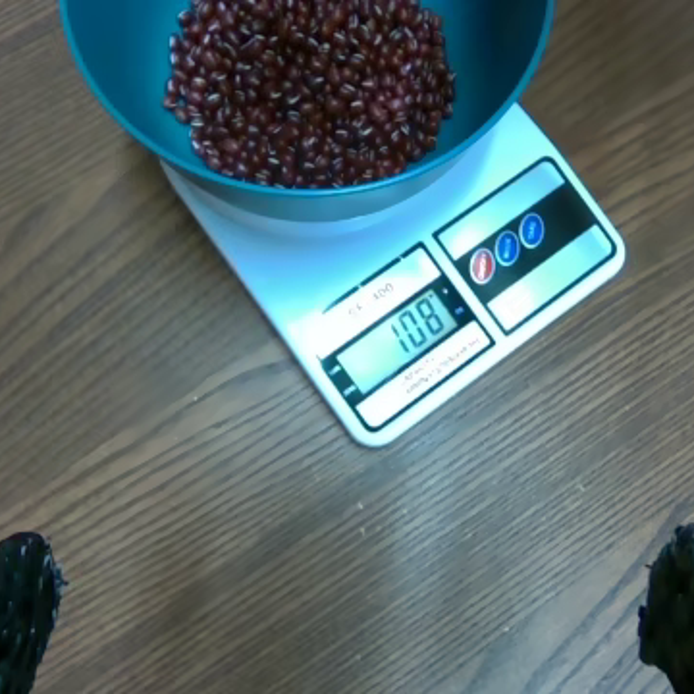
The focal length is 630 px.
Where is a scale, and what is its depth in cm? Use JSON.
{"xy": [405, 292], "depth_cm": 27.3}
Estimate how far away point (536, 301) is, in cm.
27.9
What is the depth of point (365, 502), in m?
0.274
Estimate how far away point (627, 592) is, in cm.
26.9
